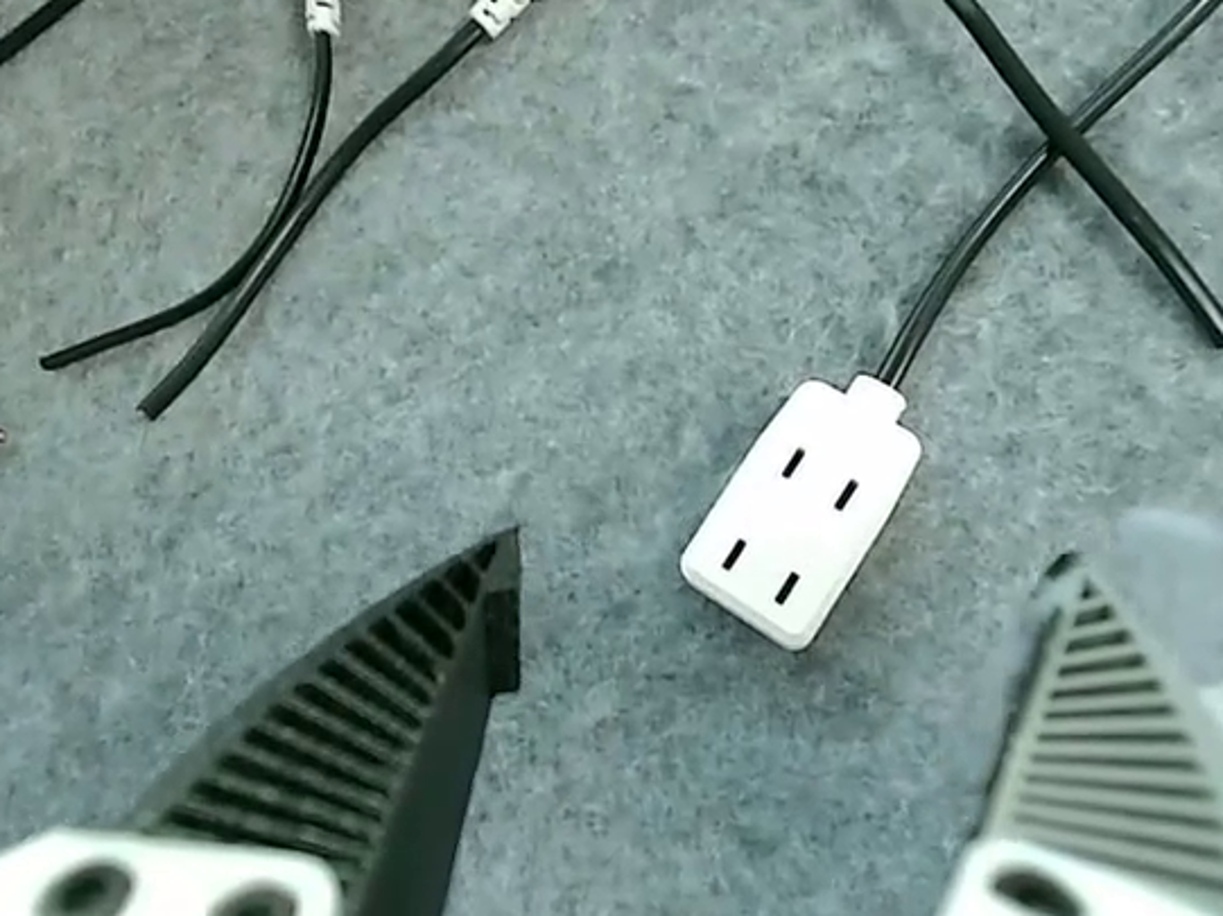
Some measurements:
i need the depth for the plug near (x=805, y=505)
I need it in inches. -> 7.9 inches.
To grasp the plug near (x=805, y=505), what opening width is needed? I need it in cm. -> 2.9 centimeters.
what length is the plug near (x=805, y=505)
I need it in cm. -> 5.5 centimeters.
